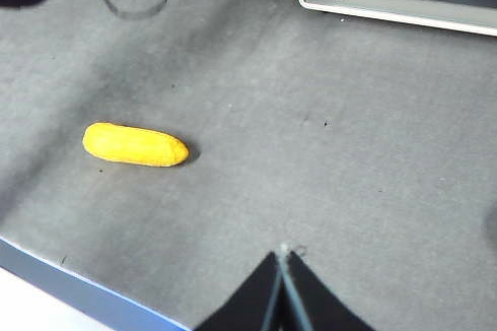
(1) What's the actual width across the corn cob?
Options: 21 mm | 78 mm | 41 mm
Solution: 41 mm
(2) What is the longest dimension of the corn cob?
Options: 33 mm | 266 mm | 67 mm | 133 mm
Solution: 133 mm
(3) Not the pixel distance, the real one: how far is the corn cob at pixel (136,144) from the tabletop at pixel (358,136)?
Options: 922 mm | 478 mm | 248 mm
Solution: 248 mm
